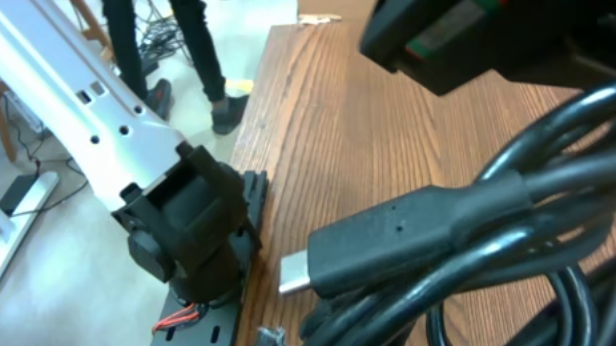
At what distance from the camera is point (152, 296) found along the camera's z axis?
1301 mm

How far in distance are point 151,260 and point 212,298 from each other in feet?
0.297

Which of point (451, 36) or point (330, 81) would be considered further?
point (330, 81)

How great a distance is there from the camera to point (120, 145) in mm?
270

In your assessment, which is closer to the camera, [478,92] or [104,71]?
[104,71]

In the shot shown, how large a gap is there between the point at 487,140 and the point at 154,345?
434mm

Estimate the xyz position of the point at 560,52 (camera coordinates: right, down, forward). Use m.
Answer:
(0.056, -0.027, 0.095)

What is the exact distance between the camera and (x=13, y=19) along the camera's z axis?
0.814ft

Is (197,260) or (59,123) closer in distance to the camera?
(59,123)

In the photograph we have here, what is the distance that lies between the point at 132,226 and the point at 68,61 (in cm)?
10.8

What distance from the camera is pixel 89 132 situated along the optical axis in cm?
26.6

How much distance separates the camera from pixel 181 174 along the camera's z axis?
0.291 meters

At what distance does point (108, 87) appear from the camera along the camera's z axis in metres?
0.272

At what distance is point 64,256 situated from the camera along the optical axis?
4.751ft

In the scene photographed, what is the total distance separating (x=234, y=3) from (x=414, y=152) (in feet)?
9.268

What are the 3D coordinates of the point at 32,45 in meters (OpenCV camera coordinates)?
(-0.156, -0.072, 0.252)

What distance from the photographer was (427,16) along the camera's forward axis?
0.102 meters

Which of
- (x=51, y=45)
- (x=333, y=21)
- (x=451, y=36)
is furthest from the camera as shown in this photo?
(x=333, y=21)

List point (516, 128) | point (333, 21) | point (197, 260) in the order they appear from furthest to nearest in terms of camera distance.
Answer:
point (333, 21), point (516, 128), point (197, 260)

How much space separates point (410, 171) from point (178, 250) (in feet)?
1.015

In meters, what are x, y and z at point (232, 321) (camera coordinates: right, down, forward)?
(-0.065, 0.128, 0.366)

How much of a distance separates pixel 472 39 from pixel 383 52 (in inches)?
0.99

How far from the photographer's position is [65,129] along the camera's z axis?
0.267 meters
